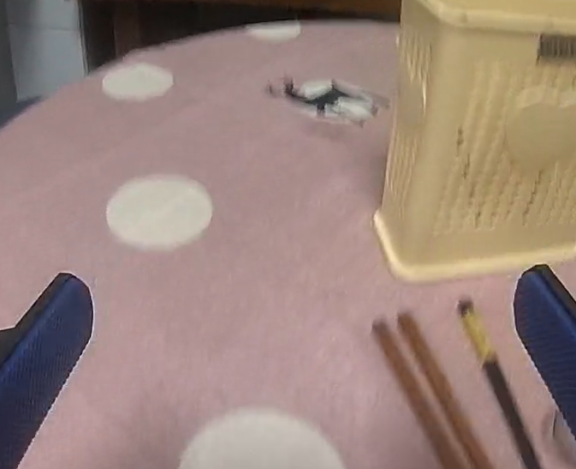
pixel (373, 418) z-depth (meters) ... 0.230
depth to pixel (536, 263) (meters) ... 0.305
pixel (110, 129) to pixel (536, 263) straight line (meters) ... 0.332
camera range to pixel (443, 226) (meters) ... 0.276
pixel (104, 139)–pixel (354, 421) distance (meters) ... 0.285
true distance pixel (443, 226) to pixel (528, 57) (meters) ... 0.103
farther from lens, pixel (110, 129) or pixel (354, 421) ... pixel (110, 129)
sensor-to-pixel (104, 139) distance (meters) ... 0.392
